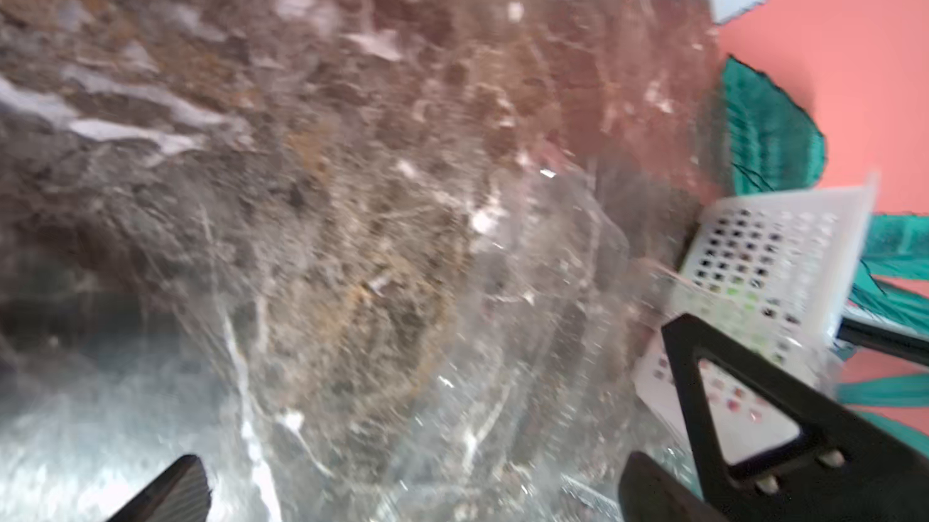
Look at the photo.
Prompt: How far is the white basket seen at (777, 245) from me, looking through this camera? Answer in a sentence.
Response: In this image, the depth of the white basket seen at (777, 245) is roughly 13.5 inches.

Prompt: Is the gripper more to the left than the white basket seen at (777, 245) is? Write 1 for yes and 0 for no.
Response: 1

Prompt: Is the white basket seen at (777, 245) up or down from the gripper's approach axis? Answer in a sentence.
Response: For pointing at the white basket seen at (777, 245), the required vertical shift in the gripper's own frame is down.

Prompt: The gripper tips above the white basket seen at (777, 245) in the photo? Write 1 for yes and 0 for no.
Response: 0.

